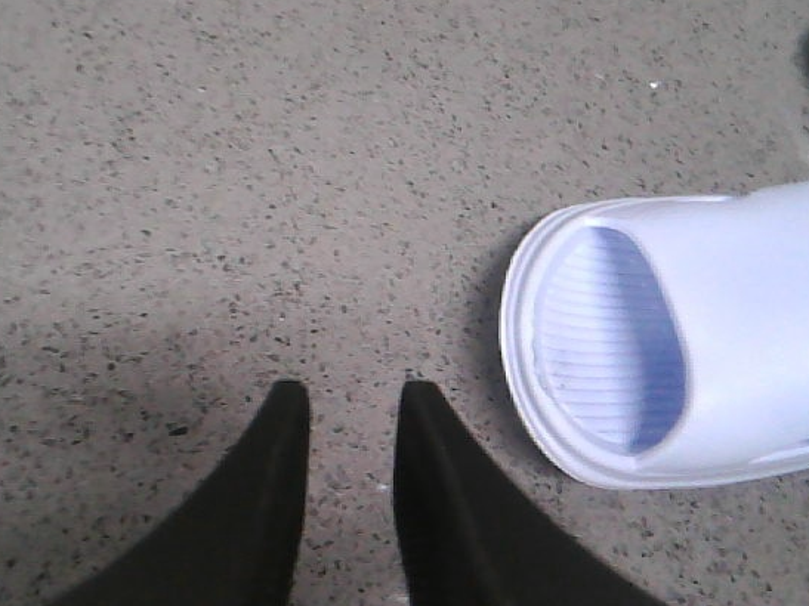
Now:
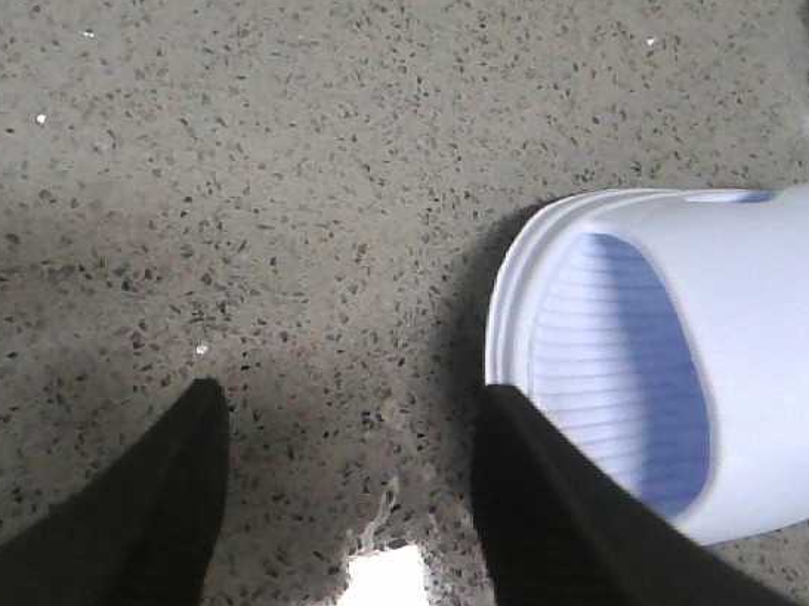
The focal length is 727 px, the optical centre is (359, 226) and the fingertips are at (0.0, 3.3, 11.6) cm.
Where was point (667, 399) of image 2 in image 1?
[664, 364]
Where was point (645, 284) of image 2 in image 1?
[643, 273]
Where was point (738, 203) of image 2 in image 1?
[722, 201]
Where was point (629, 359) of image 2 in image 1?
[629, 331]
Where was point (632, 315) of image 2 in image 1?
[632, 297]
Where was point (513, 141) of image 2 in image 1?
[533, 163]
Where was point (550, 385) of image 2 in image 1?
[558, 343]
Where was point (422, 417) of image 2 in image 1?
[455, 375]
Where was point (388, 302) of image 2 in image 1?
[427, 285]
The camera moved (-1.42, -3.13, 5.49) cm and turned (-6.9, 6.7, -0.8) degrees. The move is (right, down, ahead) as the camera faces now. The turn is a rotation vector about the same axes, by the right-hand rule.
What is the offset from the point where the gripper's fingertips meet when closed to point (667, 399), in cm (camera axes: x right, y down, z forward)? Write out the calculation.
Same point in image 1: (664, 364)
Lens distortion: small
With the camera's turn undone = (664, 364) rotated by (6.9, -6.7, 0.8) degrees = (563, 275)
Disparity in y = 275 - 399 = -124 px
Pixels from centre = 275 - 226 = 49 px
Depth = (focal length × move down - pixels from centre × move ahead) / disparity = (727 × (-3.13) - 49 × 5.49) / (-124) = (-2275.51 - 269.01) / (-124) = -2544.52 / (-124) = 20.5 cm
Right of the camera = (x - centre x) × depth / focal length = (667 - 359) × 20.5 / 727 = 8.7 cm
Down from the camera = (y - centre y) × depth / focal length = (399 - 226) × 20.5 / 727 = 4.9 cm
From the fingertips = (right, down, depth) - fingertips = (8.7, 4.9, 20.5) - (0.0, 3.3, 11.6) = (8.7, 1.6, 8.9) cm
Between the fingers? no
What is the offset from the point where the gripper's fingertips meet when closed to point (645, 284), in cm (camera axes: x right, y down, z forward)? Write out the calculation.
Same point in image 1: (643, 273)
Lens distortion: small
With the camera's turn undone = (643, 273) rotated by (6.9, -6.7, 0.8) degrees = (549, 188)
Disparity in x = 549 - 645 = -96 px
Pixels from centre = 549 - 359 = 190 px
Depth = (focal length × move right - pixels from centre × move ahead) / disparity = (727 × (-1.42) - 190 × 5.49) / (-96) = (-1032.34 - 1043.1) / (-96) = -2075.44 / (-96) = 21.6 cm
Right of the camera = (x - centre x) × depth / focal length = (645 - 359) × 21.6 / 727 = 8.5 cm
Down from the camera = (y - centre y) × depth / focal length = (284 - 226) × 21.6 / 727 = 1.7 cm
From the fingertips = (right, down, depth) - fingertips = (8.5, 1.7, 21.6) - (0.0, 3.3, 11.6) = (8.5, -1.6, 10.0) cm
Between the fingers? no
